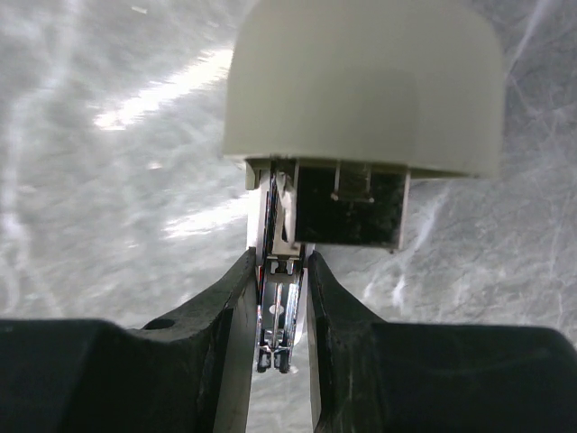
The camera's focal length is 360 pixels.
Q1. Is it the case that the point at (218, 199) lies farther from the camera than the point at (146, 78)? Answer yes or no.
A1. Yes

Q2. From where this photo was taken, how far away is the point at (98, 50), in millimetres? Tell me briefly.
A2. Close to 144 mm.

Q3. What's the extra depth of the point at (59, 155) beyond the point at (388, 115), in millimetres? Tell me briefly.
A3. Approximately 84 mm.

